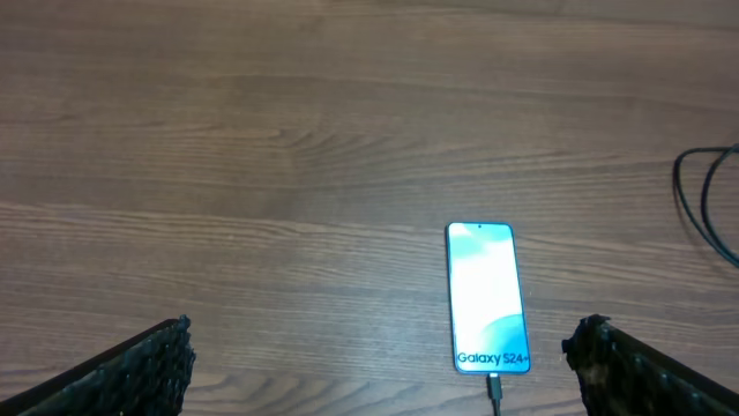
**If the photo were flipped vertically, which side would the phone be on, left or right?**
right

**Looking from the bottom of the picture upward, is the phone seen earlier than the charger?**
no

